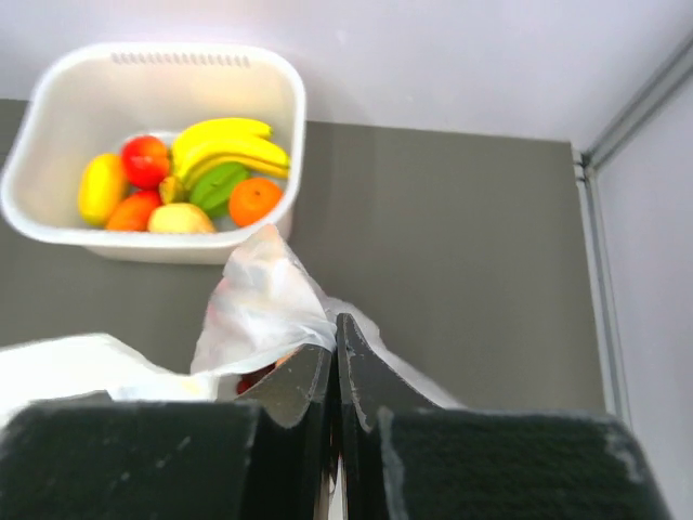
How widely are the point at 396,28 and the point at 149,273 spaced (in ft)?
1.531

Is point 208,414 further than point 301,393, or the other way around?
point 301,393

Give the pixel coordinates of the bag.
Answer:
(265,303)

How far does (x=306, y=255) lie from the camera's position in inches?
23.92

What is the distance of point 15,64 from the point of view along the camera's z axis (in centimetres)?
63.4

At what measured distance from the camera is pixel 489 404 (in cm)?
53.9

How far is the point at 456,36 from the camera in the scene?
53.1cm

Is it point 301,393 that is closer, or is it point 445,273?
point 301,393

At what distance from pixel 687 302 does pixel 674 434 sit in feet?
0.517

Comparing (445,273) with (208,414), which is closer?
(208,414)

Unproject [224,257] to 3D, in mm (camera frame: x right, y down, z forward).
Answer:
(-162, -11, 556)

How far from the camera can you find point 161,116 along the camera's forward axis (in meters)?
0.643

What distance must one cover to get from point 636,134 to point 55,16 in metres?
0.831

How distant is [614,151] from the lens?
0.657 m

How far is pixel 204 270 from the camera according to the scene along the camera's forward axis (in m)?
0.596

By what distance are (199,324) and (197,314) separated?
0.047 feet

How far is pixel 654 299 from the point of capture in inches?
21.52

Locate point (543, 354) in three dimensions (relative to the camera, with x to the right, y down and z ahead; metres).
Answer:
(0.264, 0.120, 0.565)
